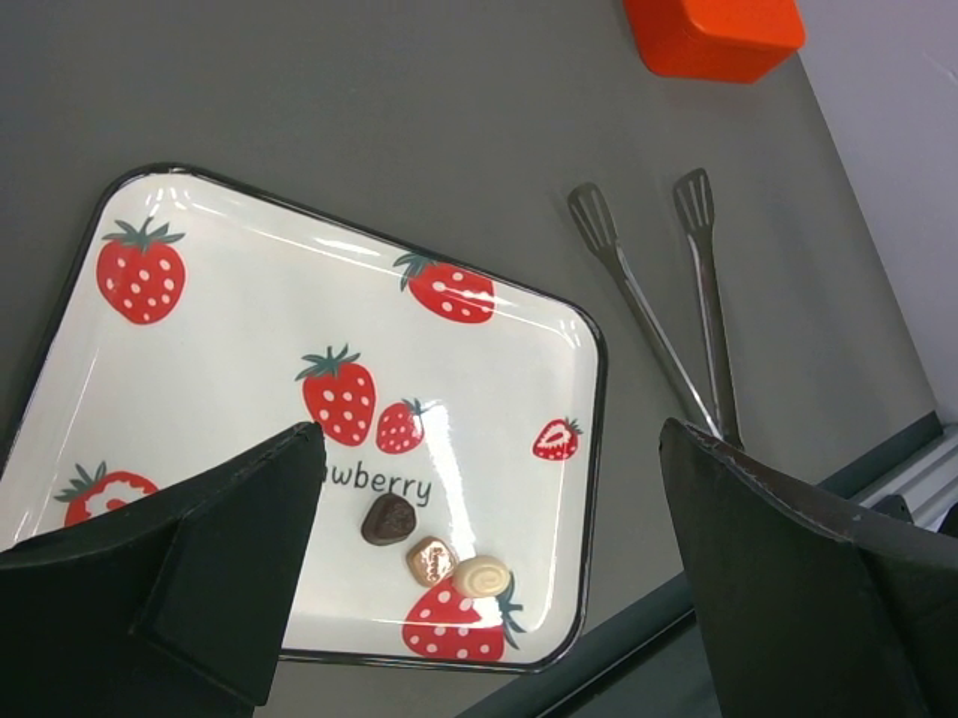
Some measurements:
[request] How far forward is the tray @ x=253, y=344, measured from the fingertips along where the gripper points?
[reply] 15.4 cm.
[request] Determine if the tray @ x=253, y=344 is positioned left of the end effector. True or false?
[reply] True.
